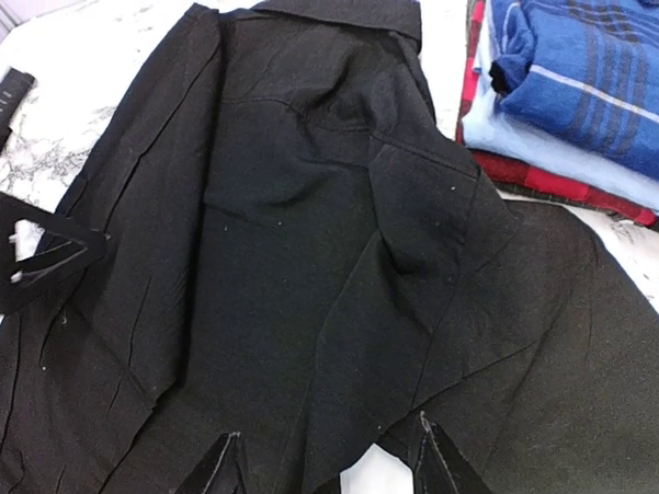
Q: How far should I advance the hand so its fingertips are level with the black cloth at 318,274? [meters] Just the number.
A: 0.129
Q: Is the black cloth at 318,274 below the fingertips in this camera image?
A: no
